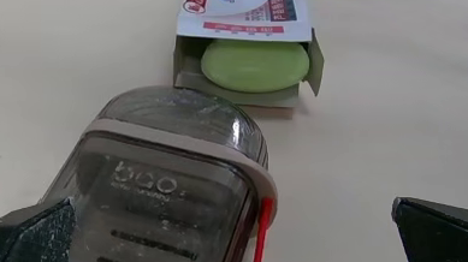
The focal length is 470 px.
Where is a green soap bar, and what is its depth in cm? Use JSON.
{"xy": [255, 64], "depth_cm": 20.8}
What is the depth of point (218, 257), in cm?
13.6
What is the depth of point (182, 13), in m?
0.218
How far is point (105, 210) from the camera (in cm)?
14.6
